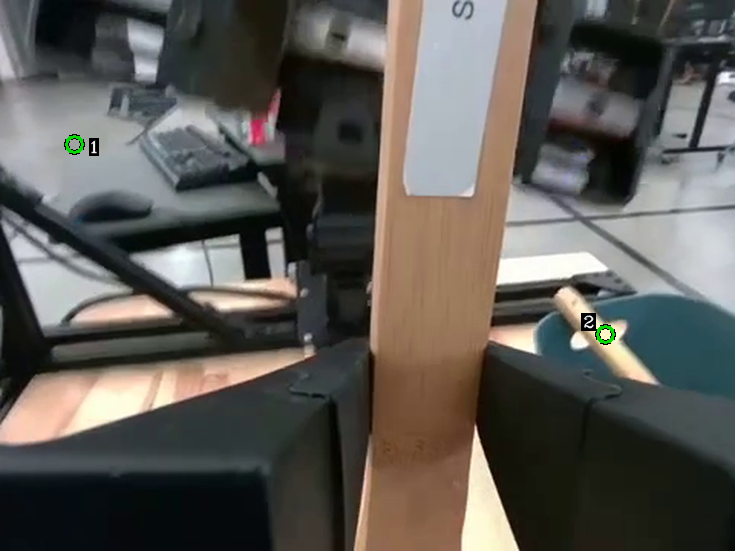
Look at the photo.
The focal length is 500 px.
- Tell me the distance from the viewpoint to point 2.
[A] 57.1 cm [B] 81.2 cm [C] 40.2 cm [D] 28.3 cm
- [C]
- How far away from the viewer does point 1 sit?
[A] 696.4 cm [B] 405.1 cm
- [B]
